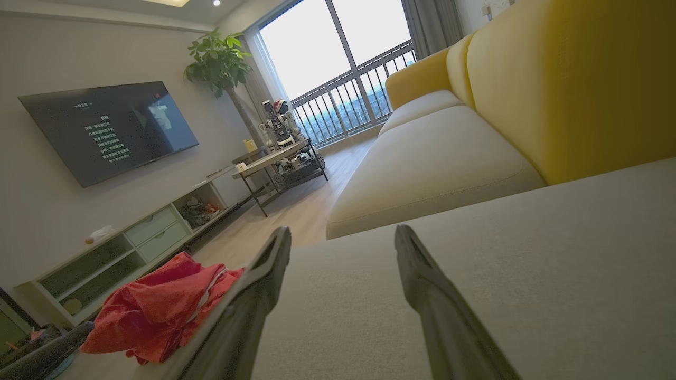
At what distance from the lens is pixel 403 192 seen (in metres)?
0.686

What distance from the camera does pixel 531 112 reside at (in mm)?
560

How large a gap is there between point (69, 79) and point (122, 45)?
731 mm

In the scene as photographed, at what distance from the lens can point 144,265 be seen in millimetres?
1962

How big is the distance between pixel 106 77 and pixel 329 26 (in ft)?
8.840

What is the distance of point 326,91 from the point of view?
393.4 cm

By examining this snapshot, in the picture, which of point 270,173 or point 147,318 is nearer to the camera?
point 147,318

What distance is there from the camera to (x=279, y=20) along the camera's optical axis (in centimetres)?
367.6

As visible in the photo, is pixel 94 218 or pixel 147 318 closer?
pixel 147 318

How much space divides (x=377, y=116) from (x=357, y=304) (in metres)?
3.922

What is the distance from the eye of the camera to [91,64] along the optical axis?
2188mm

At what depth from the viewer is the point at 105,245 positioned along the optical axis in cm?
194.0

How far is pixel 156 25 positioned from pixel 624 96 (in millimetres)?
3990

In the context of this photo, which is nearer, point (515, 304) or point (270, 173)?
point (515, 304)

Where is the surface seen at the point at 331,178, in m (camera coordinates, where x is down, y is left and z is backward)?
(-0.332, 0.066, -2.642)

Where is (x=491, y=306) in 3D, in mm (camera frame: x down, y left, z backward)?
(93, -150, -253)

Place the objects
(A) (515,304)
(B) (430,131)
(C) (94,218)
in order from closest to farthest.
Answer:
(A) (515,304)
(B) (430,131)
(C) (94,218)

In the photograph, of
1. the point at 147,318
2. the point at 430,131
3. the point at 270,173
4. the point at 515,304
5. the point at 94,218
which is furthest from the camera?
the point at 270,173

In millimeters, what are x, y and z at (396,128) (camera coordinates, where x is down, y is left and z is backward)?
(-479, -337, -1502)

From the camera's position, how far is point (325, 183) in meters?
2.614

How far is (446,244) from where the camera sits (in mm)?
368

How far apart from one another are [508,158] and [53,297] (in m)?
2.335

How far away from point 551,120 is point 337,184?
190.8cm
